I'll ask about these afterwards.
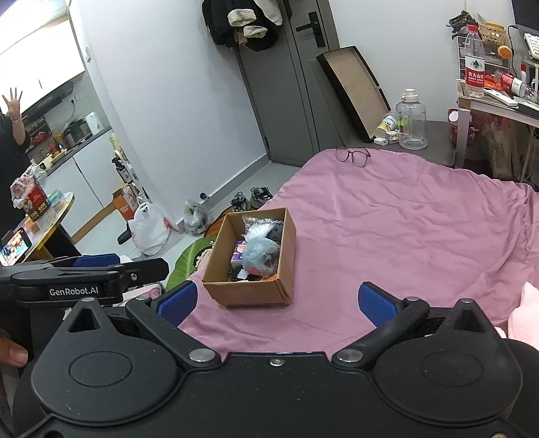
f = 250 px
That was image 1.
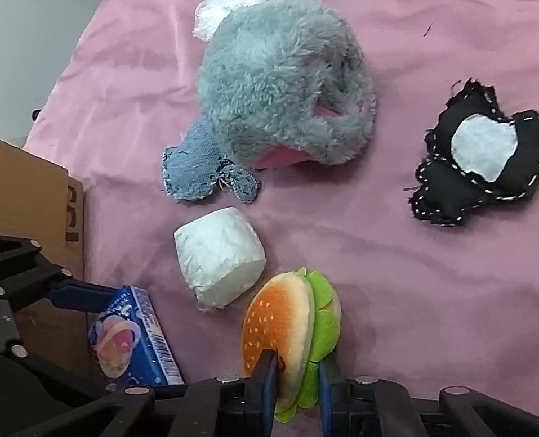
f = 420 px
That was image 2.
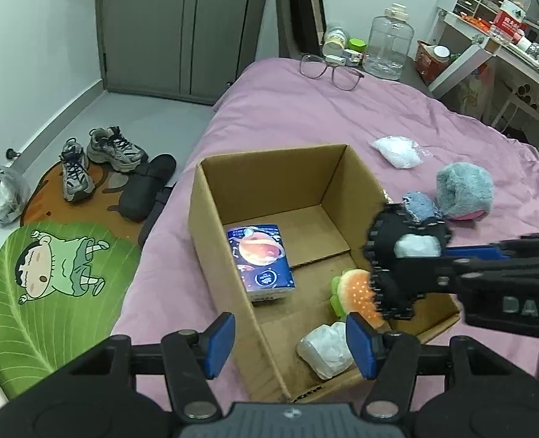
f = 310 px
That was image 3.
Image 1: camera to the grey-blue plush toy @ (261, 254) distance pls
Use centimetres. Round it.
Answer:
~50cm
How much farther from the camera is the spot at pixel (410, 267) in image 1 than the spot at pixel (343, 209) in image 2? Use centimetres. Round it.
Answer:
25cm
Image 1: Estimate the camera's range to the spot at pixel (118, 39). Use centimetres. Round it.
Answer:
~90cm
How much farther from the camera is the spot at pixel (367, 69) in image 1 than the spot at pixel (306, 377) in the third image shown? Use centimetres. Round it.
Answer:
80cm
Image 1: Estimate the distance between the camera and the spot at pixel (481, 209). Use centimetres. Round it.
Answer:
~49cm
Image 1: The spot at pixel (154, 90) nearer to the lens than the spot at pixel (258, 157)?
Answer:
yes
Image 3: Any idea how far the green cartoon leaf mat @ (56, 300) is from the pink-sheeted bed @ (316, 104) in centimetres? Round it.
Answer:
~80cm
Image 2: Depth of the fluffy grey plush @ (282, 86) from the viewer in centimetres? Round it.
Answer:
~16cm
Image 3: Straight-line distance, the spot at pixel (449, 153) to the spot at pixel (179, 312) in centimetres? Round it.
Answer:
~54cm
